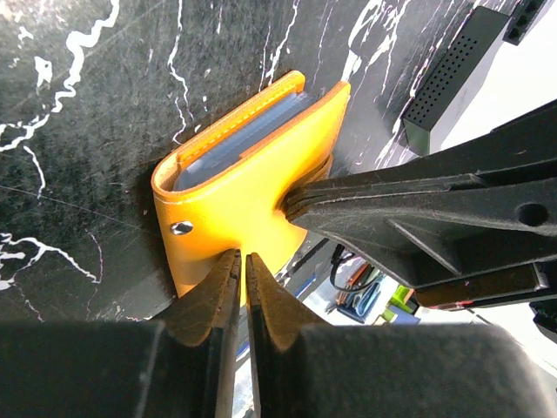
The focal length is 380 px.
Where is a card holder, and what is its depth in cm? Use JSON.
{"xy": [221, 215], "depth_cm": 11.7}
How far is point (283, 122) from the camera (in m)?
0.124
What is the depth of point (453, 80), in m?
0.294
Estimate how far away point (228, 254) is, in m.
0.135
